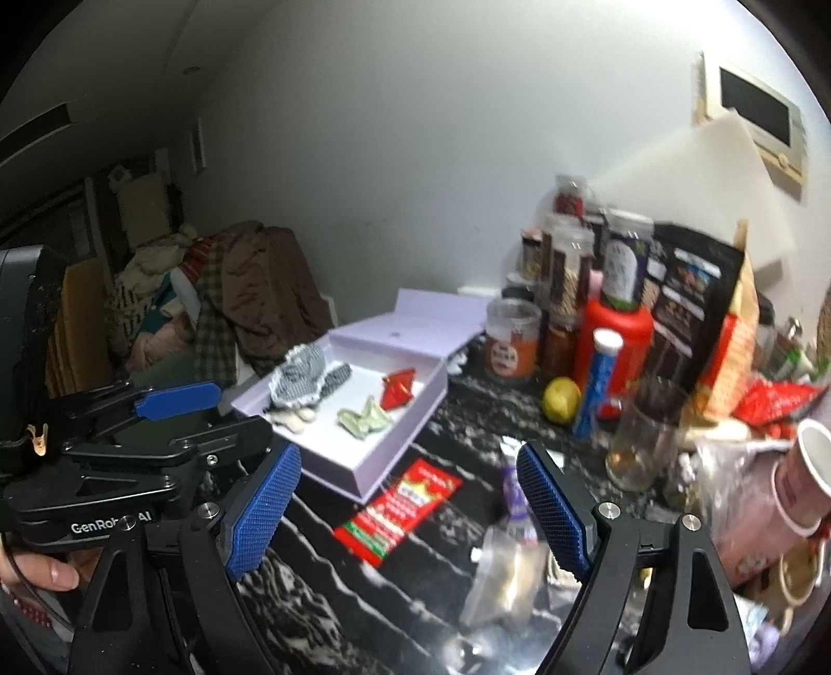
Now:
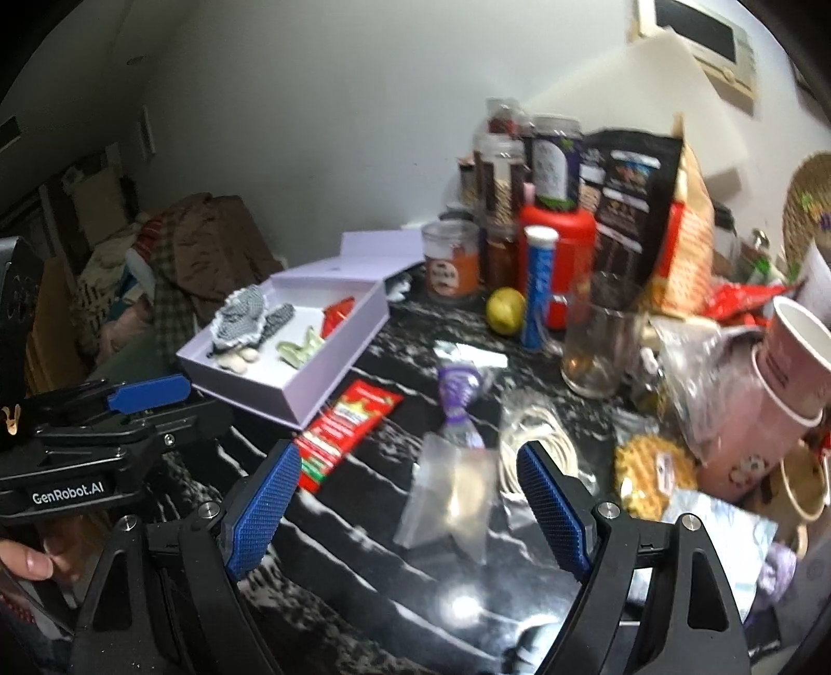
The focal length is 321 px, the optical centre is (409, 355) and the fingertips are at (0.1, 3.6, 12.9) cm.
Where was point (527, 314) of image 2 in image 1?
[582, 409]
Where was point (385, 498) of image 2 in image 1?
[444, 577]
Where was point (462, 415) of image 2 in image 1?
[523, 513]
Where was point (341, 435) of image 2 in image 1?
[404, 515]
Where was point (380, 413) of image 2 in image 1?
[441, 496]
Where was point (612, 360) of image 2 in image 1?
[651, 454]
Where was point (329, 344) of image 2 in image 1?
[392, 420]
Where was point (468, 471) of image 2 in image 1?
[523, 560]
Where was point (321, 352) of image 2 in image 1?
[389, 433]
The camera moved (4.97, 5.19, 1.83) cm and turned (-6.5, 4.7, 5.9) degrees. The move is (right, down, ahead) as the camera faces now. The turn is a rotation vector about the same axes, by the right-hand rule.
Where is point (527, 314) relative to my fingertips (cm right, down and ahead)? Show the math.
Same point in image 1: (582, 409)
Lens distortion: too large to triangulate
Estimated depth ≈ 34.5 cm
Right of the camera ≈ 13.4 cm
Down from the camera ≈ -4.6 cm
From the fingertips = (right, down, depth) − fingertips = (13.4, -4.6, 34.5) − (0.1, 3.6, 12.9) = (13.3, -8.2, 21.6) cm
Between the fingers? no
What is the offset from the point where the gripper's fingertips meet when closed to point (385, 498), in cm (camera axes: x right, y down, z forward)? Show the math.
Same point in image 1: (444, 577)
Lens distortion: too large to triangulate
Estimated depth ≈ 24.7 cm
Right of the camera ≈ -2.0 cm
Down from the camera ≈ 11.9 cm
From the fingertips = (right, down, depth) − fingertips = (-2.0, 11.9, 24.7) − (0.1, 3.6, 12.9) = (-2.1, 8.3, 11.8) cm
Between the fingers? no
